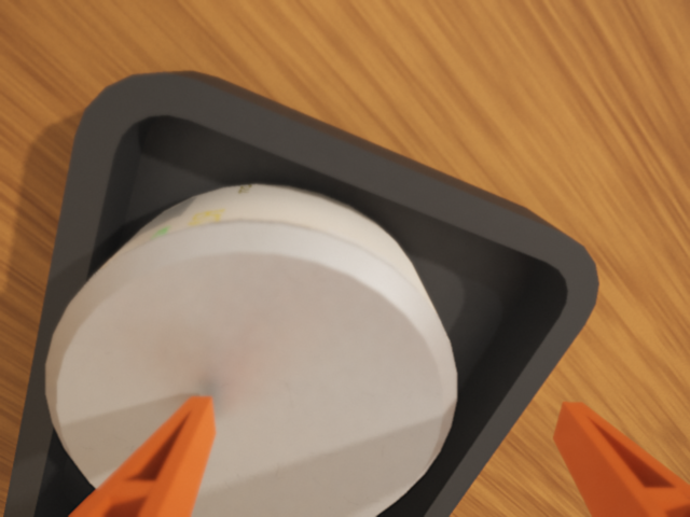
(1) Is it point (605, 24) or point (672, 288) that's farther from the camera? Tell me briefly.
Solution: point (672, 288)
(2) how far apart the can at (268, 353) and point (672, 288)
(Unit: cm) Tell me briefly.
Solution: Estimated: 11.9 centimeters.
(3) What's the z-distance of the can at (268, 353) from the camera in cm? Tell me briefly.
Solution: Roughly 8.5 centimeters.
(4) What's the camera depth reading for point (35, 283) in cm? Tell me briefly.
Solution: 11.6 centimeters, roughly.
(5) Depth of point (180, 173) from the viewer in cm? Tell me briefly.
Solution: That's 10.5 centimeters.
(6) what depth is point (528, 5) at
(Unit: cm) Tell me briefly.
Solution: 9.8 centimeters from the camera.
(7) Determine the distance from point (231, 31) to point (35, 283). (Unit: cm) Tell me briefly.
Solution: Straight line: 8.1 centimeters.
(8) For the log: distance between point (528, 5) and point (605, 24) in cm? Tell me briefly.
Solution: Around 1.9 centimeters, point to point.
